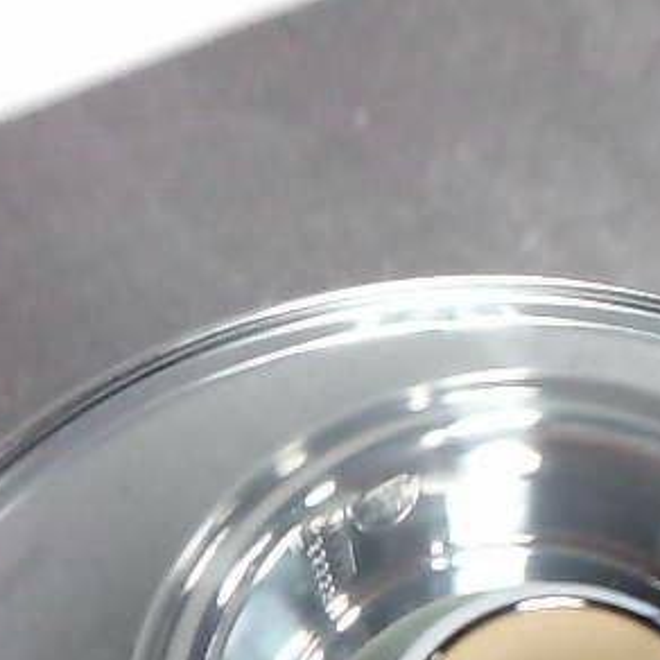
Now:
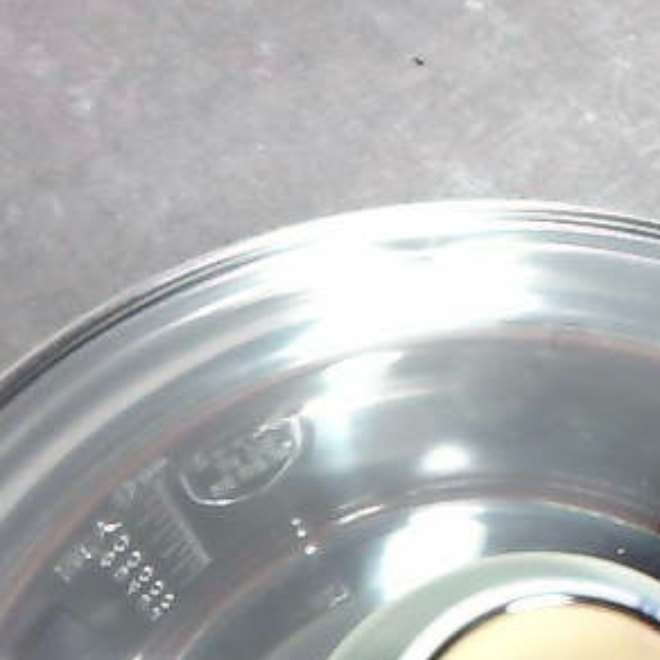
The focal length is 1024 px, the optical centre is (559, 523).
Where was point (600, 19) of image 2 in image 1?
[616, 249]
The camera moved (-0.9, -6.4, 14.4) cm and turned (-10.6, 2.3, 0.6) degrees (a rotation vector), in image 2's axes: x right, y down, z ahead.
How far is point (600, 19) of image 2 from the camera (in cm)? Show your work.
Match in image 1: (616, 249)
Lens distortion: small
Corrected for the turn = (616, 249) rotated by (10.6, -2.3, -0.6) degrees = (573, 33)
Shift in x = 573 - 600 = -27 px
Pixels from centre = 573 - 559 = 14 px
Depth = (focal length * move right - pixels from centre * move ahead) / shift = (1024 * (-0.9) - 14 * 14.4) / (-27) = (-921.6 - 201.6) / (-27) = -1123.2 / (-27) = 41.6 cm
